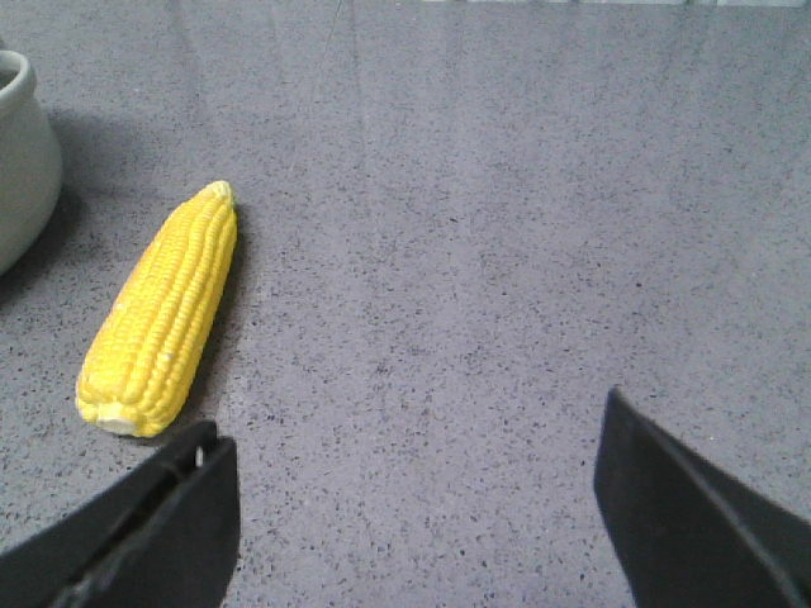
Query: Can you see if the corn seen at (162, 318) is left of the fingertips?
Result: Yes
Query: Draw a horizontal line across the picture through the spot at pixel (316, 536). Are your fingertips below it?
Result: No
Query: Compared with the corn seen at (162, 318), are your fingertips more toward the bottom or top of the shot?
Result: Bottom
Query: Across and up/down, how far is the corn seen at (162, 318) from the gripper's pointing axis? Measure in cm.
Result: 12.4 cm left, then 5.3 cm down
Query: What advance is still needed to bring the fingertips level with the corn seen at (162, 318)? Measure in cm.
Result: ~18.9 cm
